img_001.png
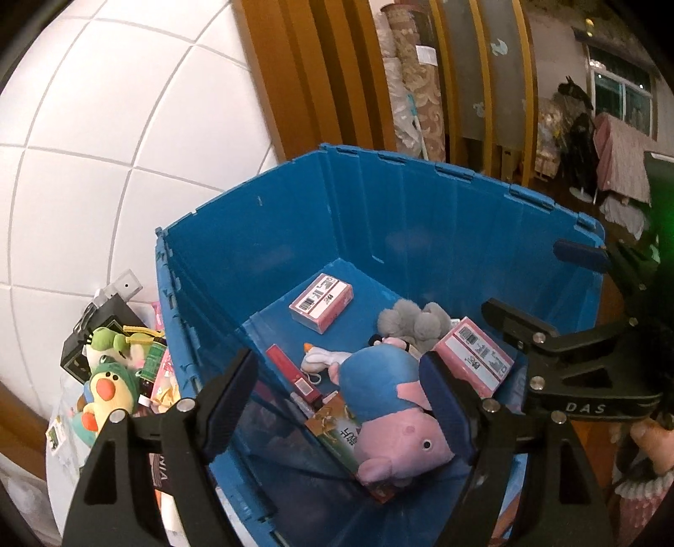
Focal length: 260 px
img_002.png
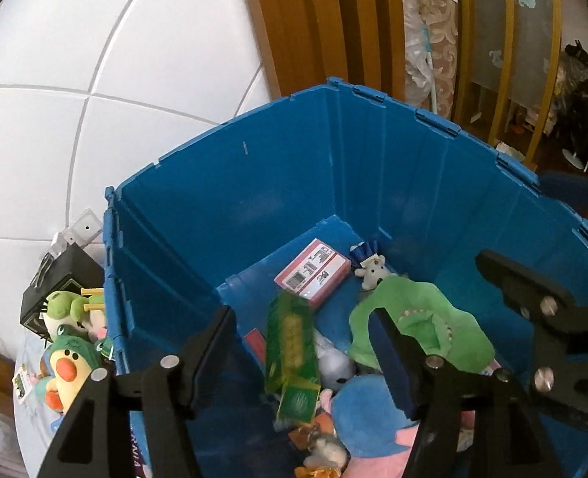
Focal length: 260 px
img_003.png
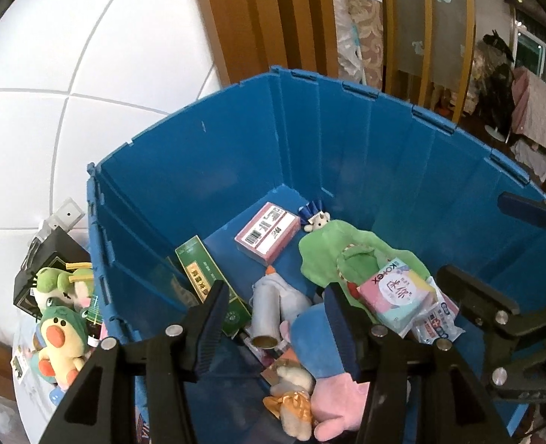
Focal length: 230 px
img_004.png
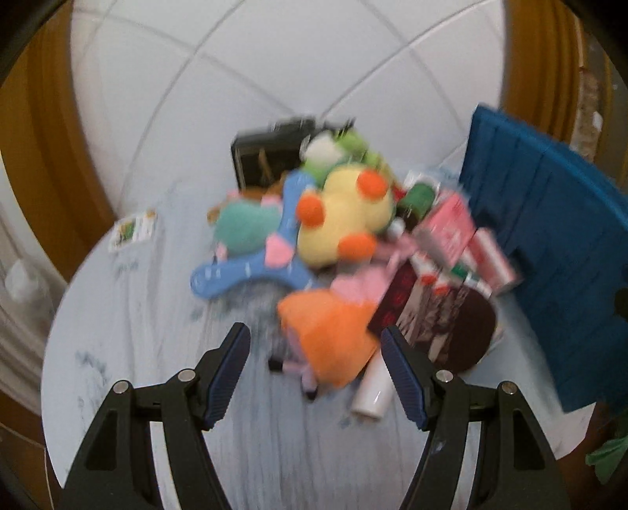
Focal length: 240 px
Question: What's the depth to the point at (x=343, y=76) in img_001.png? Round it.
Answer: 25 inches

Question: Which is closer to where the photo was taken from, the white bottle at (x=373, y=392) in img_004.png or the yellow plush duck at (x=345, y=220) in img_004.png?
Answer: the white bottle

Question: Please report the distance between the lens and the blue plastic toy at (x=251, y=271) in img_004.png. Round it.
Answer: 14 inches

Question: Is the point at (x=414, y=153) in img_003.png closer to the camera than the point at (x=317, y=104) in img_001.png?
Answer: yes

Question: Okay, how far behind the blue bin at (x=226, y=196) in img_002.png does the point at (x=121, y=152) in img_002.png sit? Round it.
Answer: 5 inches

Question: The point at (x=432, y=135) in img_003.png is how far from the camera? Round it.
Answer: 9 inches

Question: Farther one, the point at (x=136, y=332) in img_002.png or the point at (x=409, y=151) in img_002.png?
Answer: the point at (x=409, y=151) in img_002.png

